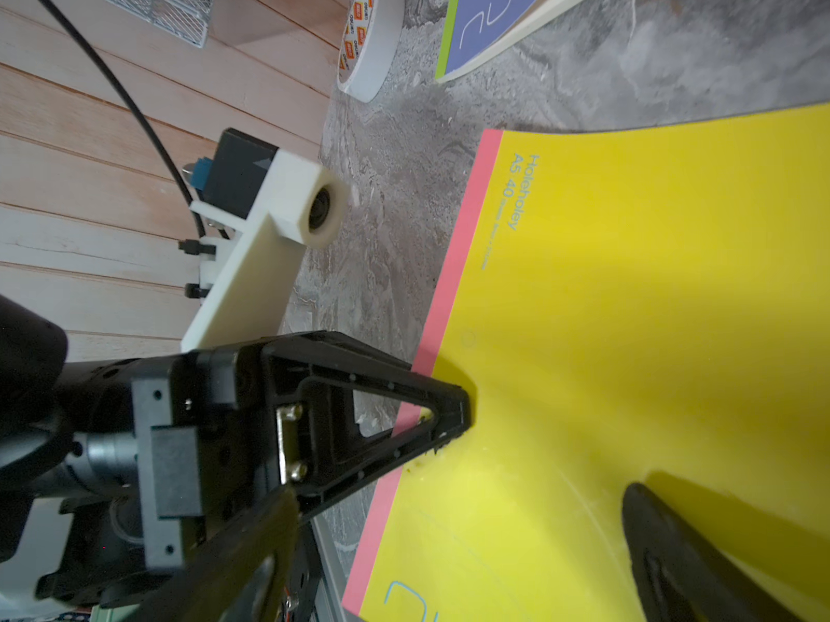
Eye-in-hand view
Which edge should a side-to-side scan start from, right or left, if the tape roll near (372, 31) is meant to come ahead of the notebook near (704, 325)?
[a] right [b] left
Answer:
[b]
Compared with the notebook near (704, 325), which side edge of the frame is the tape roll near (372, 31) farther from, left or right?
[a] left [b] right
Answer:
[b]
